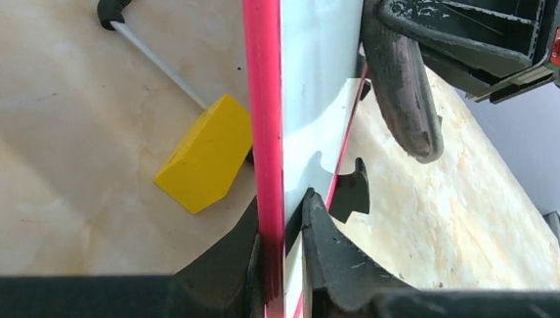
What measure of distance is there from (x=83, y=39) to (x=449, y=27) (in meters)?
0.18

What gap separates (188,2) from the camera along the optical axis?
9.80 inches

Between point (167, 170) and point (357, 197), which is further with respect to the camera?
point (357, 197)

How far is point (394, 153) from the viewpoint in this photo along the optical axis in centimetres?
36.6

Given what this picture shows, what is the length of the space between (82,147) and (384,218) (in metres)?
0.21

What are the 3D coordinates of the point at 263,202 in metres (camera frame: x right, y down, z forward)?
(-0.004, 0.010, 0.103)

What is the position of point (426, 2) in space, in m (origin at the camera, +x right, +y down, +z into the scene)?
(0.080, -0.085, 0.227)

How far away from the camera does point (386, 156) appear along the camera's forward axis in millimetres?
351

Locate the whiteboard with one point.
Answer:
(315,31)

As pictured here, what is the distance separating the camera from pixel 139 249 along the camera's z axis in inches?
6.58

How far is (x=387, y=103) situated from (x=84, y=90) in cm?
15.6

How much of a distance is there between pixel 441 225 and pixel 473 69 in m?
0.17

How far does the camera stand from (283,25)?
0.271 feet

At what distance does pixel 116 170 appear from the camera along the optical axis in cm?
17.3

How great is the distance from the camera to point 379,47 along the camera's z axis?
0.23 metres

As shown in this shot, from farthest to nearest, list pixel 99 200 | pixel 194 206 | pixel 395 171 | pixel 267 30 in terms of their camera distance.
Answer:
pixel 395 171, pixel 194 206, pixel 99 200, pixel 267 30

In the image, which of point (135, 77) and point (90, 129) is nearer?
point (90, 129)

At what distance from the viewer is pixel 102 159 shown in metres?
0.17

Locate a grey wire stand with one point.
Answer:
(157, 61)
